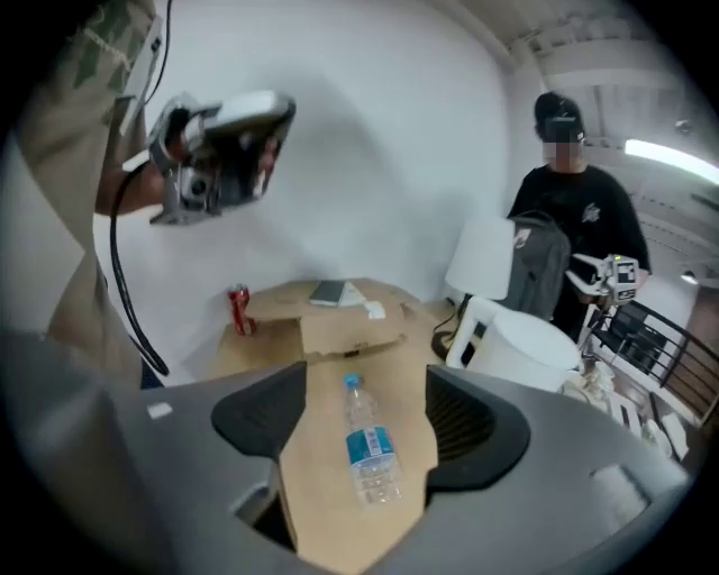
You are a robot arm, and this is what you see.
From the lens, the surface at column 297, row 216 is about 44.3 centimeters away.
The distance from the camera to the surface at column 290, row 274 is 48.8 centimeters.
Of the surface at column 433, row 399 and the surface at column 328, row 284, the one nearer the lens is the surface at column 433, row 399.
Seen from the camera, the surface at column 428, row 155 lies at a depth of 52.8 centimeters.
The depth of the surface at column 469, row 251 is 35.6 centimeters.
